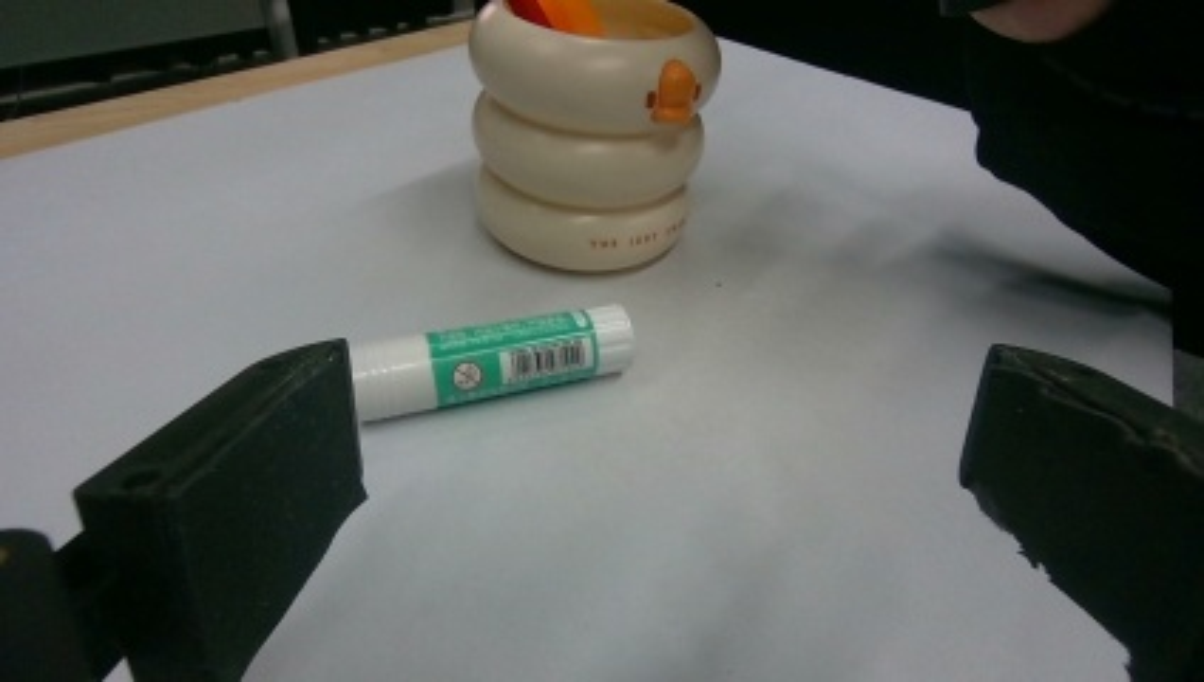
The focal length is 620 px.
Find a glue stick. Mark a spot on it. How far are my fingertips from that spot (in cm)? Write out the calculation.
Where the fingertips would meet: at (654, 382), depth ≈ 11.4 cm
Glue stick: at (433, 370), depth ≈ 19.7 cm
Ahead = object depth - fingertip depth = 19.7 - 11.4 = 8.3 cm
Right of the fingertips ≈ -6.3 cm
Down from the fingertips ≈ 0.2 cm
Total distance = √(ahead² + right² + down²) = √(8.3² + (-6.3)² + 0.2²) = 10.4 cm
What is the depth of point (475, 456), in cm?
20.0
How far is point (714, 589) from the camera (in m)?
0.174
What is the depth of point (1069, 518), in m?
0.072
